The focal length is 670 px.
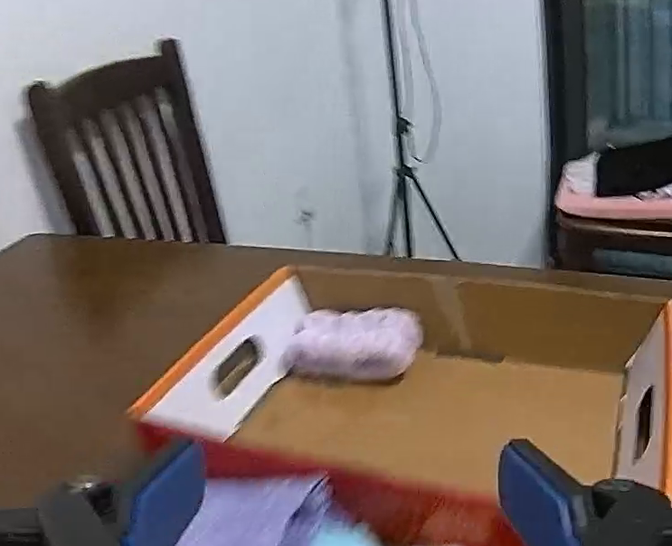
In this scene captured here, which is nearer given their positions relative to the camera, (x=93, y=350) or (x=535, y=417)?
(x=535, y=417)

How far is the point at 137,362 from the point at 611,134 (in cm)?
175.5

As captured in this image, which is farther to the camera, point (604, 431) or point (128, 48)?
point (128, 48)

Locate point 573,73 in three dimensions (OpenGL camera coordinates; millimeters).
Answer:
(683, 580, -1802)

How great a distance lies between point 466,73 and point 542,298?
4.804 ft

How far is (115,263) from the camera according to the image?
0.838 metres

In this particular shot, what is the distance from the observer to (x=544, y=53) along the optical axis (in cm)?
177.9

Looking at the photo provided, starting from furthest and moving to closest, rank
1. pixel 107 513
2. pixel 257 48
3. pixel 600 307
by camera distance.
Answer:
pixel 257 48 > pixel 600 307 > pixel 107 513

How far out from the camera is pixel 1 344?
675 millimetres

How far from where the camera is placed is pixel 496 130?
6.234 ft

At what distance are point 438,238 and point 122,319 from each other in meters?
1.479

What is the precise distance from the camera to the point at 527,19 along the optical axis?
1.736 metres

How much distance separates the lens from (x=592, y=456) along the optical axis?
16.67 inches

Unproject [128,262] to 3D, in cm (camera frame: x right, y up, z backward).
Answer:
(-26.7, 1.4, -84.1)

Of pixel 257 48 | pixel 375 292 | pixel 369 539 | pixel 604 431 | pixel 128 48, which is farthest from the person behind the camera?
pixel 257 48

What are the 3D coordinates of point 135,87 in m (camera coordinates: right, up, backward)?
(-0.366, 0.339, -1.158)

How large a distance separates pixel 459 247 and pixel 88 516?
80.67 inches

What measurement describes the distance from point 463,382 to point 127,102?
872 millimetres

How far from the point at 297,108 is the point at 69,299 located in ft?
3.734

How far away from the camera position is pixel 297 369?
0.557m

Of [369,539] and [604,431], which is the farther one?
[604,431]

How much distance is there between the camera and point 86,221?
3.348 ft

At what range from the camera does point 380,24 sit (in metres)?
1.899
